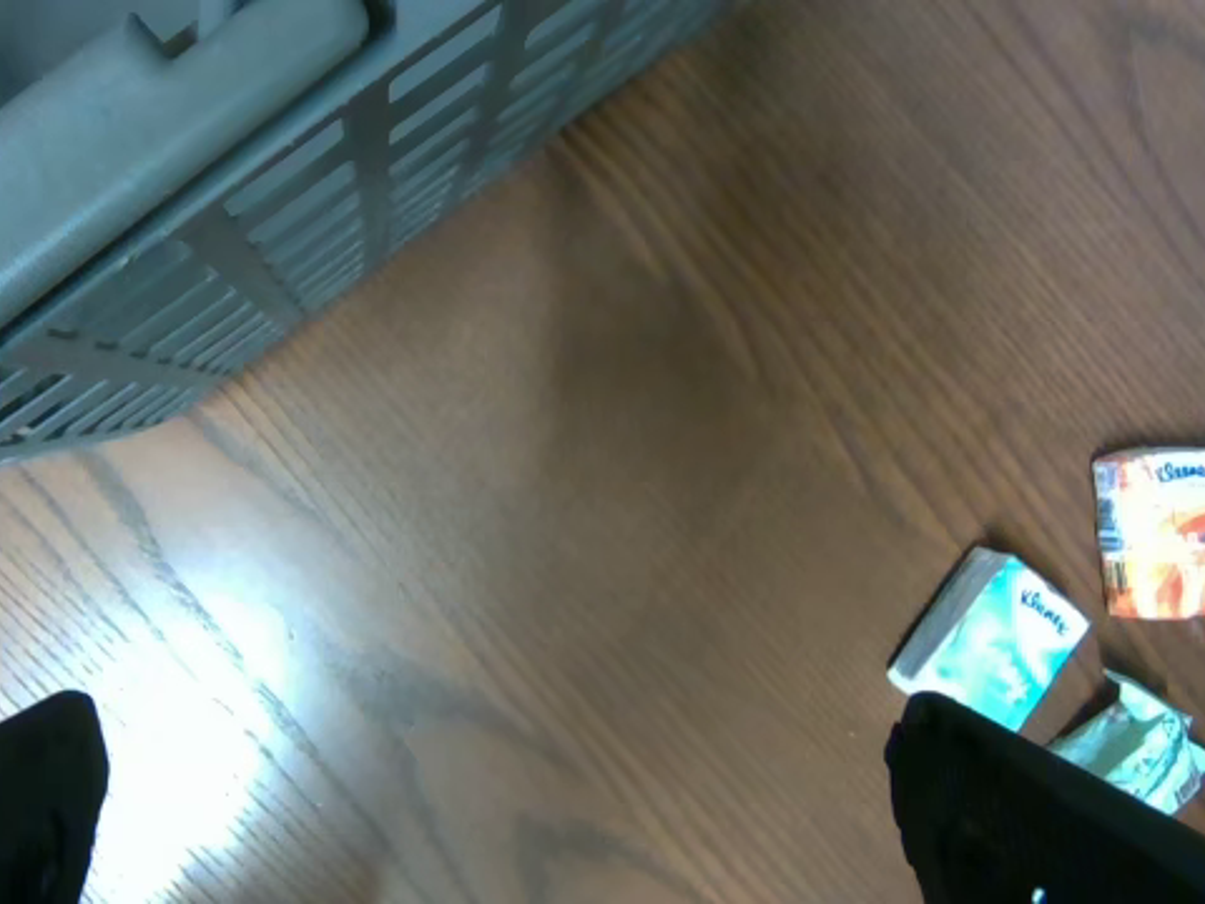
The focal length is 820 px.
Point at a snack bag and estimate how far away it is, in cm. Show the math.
Position in the image: (1168, 488)
Opposite edges: (1165, 449), (1181, 617)
Size in the image = √((1181 - 1165)² + (617 - 449)²) = 169 px
Physical size ≈ 7.4 cm
Distance = focal length · physical size / size in the image = 820 · 7.4 / 169 = 35.9 cm
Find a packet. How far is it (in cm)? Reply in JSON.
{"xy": [1133, 749], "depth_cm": 37.3}
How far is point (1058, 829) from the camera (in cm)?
6.6
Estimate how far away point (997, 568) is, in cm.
35.4
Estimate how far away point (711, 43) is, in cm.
37.0
